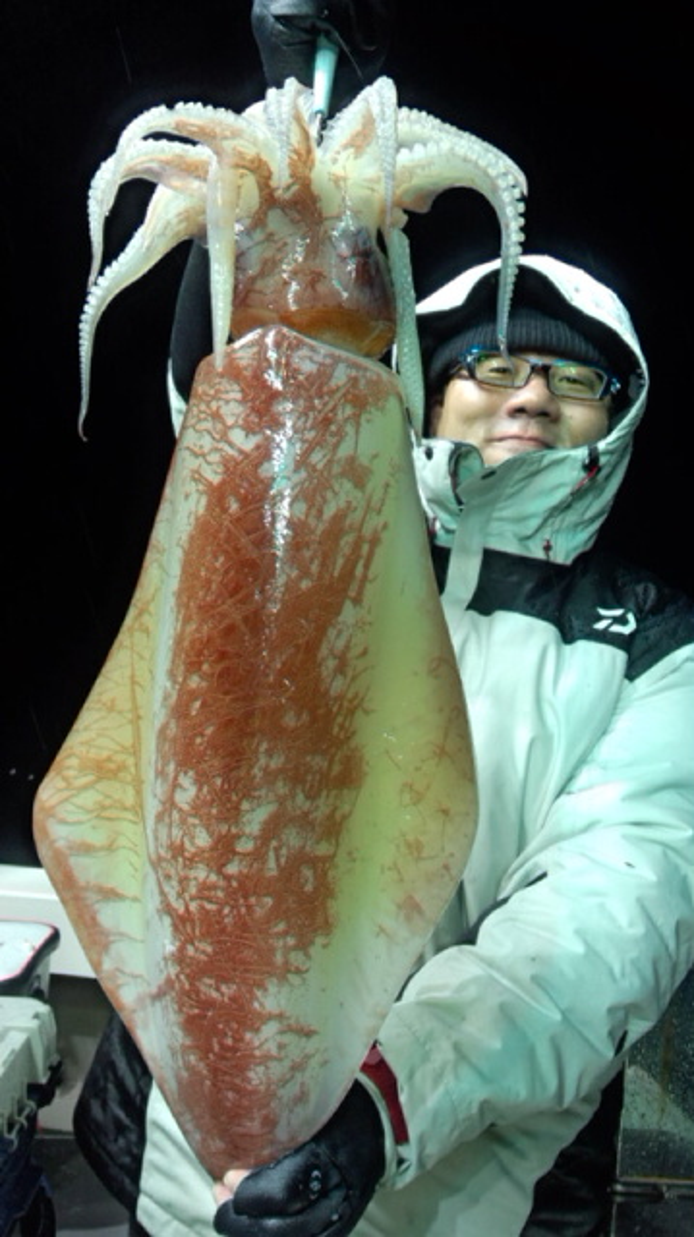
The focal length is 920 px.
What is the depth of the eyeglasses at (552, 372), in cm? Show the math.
Edge pixels: (458, 364), (620, 388)
Actual span ≈ 15.4 cm
Span in the image = √((620 − 458)² + (388 − 364)²) = 164 px
Depth = focal length × actual span / span in the image = 920 × 15.4 / 164 = 86.4 cm
